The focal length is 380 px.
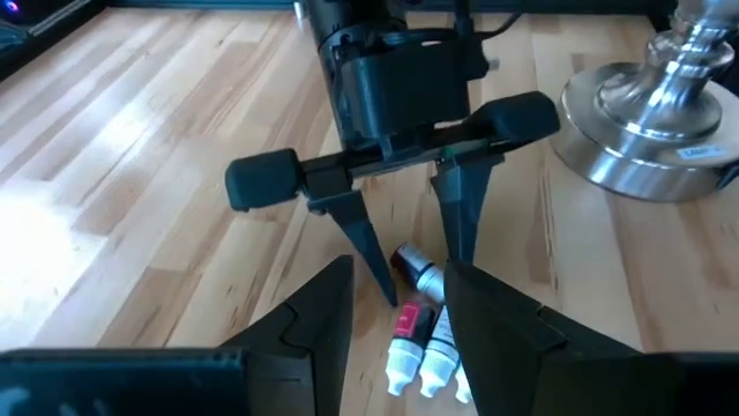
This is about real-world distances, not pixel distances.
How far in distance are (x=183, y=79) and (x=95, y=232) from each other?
0.219 m

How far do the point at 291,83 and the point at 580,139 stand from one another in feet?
0.939

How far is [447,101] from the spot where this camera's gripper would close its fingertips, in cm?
8.7

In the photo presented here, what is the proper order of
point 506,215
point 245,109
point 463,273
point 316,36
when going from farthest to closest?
point 245,109 > point 506,215 > point 316,36 > point 463,273

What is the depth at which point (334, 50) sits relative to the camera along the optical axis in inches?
8.06

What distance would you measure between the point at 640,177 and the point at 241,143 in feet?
1.059

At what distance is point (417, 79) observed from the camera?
0.156 m

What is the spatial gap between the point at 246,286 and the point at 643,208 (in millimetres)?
287

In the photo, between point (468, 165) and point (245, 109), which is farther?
point (245, 109)

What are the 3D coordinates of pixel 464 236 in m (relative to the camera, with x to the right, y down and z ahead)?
(0.055, 0.015, 0.221)

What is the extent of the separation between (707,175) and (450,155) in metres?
0.193

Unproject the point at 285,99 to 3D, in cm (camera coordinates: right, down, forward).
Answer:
(-8.9, -11.4, 38.4)

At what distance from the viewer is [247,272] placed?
0.823 ft

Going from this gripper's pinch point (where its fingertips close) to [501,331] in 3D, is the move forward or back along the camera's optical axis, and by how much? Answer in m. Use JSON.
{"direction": "back", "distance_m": 0.038}

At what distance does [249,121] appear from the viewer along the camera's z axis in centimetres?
36.1

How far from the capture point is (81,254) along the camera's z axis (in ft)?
0.883

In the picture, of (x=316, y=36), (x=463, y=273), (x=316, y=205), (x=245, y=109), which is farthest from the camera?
(x=245, y=109)

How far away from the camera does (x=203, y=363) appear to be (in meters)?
0.034

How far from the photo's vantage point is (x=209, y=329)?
0.743 feet

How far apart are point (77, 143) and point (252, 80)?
17.9 cm

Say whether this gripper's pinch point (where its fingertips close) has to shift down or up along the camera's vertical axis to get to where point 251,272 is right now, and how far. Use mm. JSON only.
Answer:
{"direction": "down", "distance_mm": 22}

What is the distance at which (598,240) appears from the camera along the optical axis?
0.253m

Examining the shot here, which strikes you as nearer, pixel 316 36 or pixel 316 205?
pixel 316 205

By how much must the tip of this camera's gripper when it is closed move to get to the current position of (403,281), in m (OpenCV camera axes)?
(0.010, 0.026, 0.131)

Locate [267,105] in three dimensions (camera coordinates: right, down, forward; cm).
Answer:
(-10.6, -10.7, 37.8)

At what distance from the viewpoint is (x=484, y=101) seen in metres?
0.369

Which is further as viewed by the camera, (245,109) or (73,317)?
(245,109)
